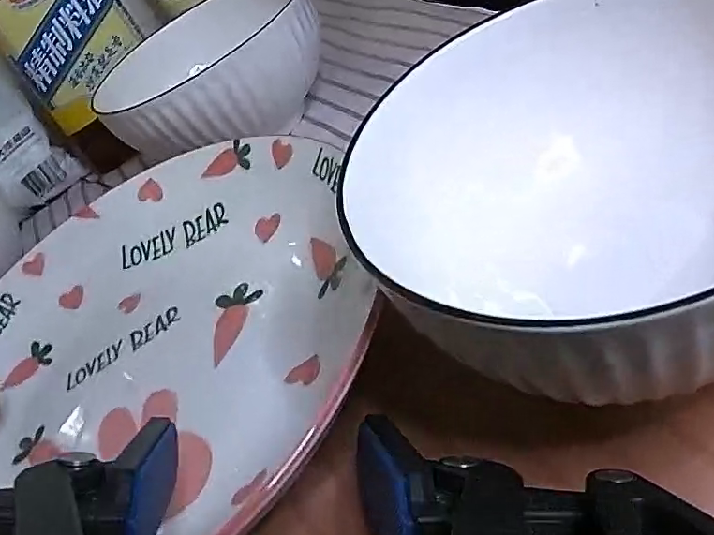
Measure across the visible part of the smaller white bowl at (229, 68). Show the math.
Real size ~ 10.4 cm
Edges: (106, 126), (319, 34)
Apparent size = sqrt((319 - 106)**2 + (126 - 34)**2) = 232 px
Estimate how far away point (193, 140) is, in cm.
30.0
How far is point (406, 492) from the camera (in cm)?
9.7
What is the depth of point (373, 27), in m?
0.37
